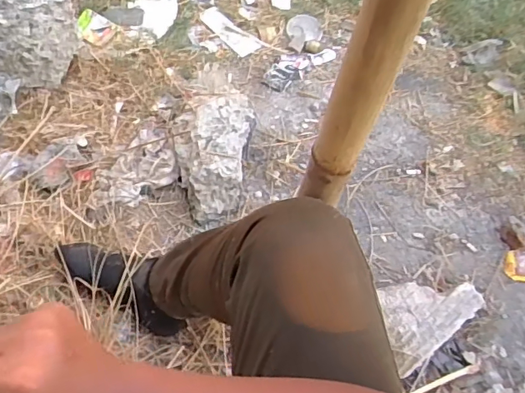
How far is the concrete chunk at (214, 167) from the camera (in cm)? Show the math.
Endpoints: (214, 95), (214, 226)
Physical size ≈ 26.9 cm
Apparent size = 226 − 95 = 131 px
Focal length ≈ 500 px
Depth = focal length × physical size ÷ apparent size = 500 × 26.9 ÷ 131 = 102.7 cm
